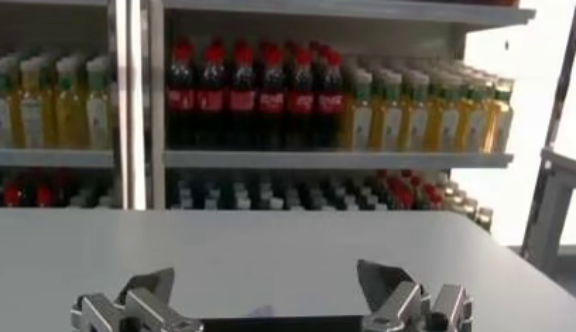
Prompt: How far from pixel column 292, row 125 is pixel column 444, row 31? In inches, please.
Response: 26.5 in

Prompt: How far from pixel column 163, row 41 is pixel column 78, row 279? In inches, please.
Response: 28.4 in

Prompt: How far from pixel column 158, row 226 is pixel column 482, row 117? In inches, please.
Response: 36.7 in

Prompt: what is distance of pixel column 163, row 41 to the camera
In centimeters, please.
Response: 102.9 cm

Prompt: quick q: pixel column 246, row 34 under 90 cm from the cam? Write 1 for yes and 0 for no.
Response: 0

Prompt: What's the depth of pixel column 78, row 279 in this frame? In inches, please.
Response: 16.6 in

